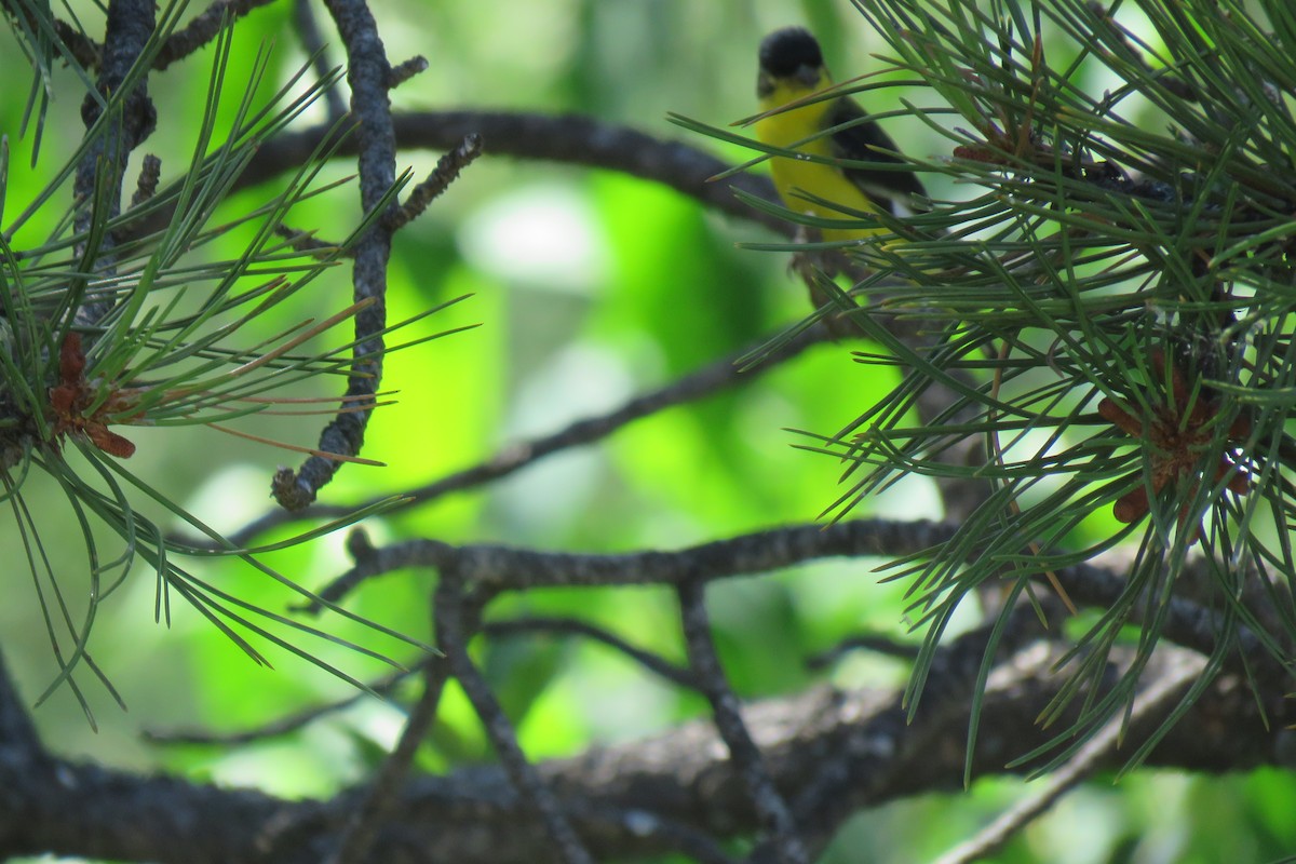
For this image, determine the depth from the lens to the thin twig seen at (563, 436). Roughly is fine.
23 inches or so.
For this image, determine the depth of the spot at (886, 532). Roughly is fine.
19 inches or so.
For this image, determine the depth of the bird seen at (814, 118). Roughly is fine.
28 inches or so.
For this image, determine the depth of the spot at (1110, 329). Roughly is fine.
15 inches or so.
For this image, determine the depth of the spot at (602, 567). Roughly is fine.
19 inches or so.
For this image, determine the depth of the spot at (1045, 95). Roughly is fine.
14 inches or so.
